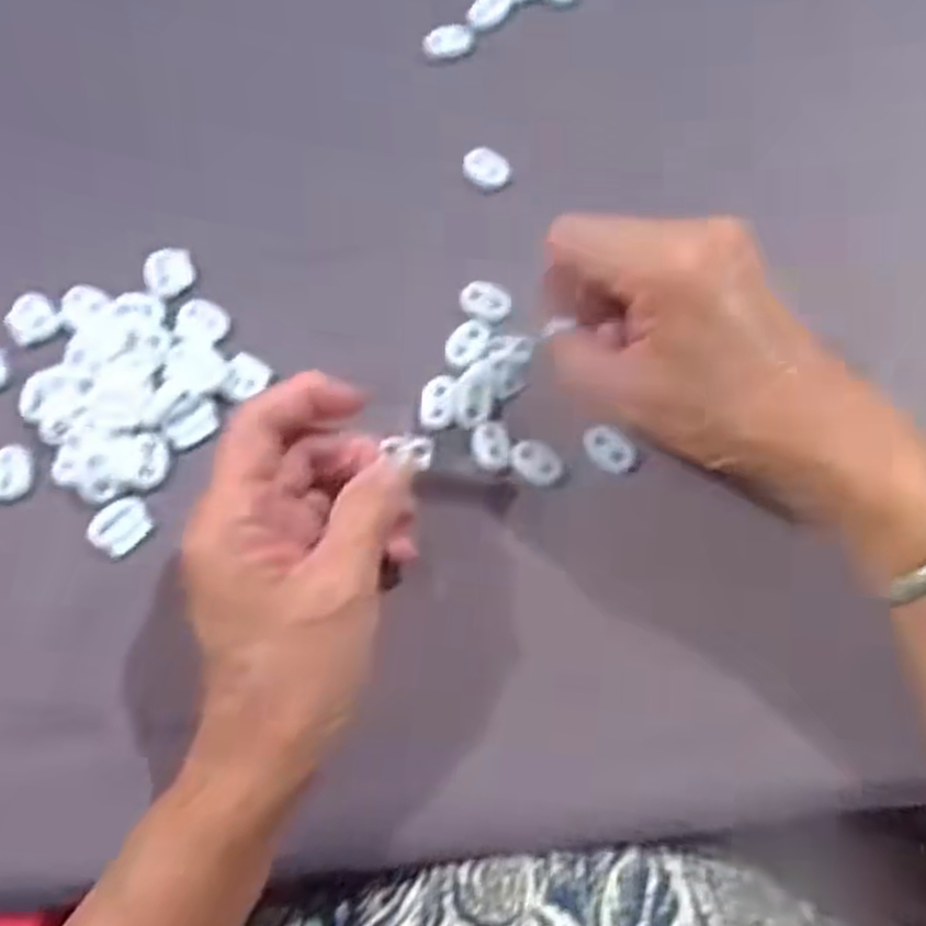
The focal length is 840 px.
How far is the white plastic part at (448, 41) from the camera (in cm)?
41.0
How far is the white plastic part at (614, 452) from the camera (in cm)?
34.7
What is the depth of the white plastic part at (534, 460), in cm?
34.2
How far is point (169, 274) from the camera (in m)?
0.366
